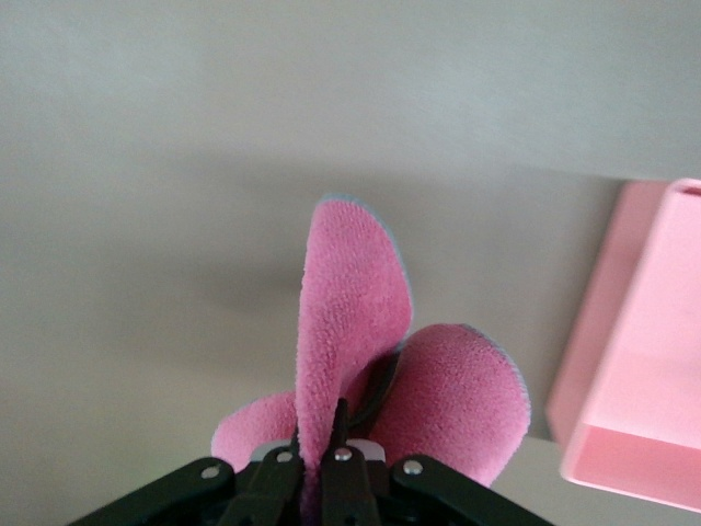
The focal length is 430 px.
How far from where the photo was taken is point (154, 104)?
49.9 cm

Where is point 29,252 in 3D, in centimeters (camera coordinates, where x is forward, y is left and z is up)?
(58.6, 45.3, 1.7)

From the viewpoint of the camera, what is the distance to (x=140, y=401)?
63.4 centimetres

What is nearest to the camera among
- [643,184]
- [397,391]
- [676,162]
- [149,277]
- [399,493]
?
[399,493]

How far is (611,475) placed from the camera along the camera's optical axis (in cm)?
45.5

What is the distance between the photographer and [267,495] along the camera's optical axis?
95 mm

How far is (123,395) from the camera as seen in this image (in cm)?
63.6

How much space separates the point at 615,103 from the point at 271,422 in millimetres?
452

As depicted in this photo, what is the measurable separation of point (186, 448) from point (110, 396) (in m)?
0.141

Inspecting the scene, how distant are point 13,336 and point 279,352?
42.0 cm

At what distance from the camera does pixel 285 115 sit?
480 millimetres

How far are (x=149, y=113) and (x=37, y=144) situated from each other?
0.165 metres

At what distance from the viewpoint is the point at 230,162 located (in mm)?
505

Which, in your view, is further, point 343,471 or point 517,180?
point 517,180

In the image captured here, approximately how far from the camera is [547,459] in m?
0.555

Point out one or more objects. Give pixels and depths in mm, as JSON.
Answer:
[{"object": "bin", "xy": [645, 362], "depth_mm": 492}, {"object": "cloth", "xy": [356, 329], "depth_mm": 157}]

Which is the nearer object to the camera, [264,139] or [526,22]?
[526,22]

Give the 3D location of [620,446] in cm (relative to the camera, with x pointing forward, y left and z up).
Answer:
(49.7, -31.7, -21.5)
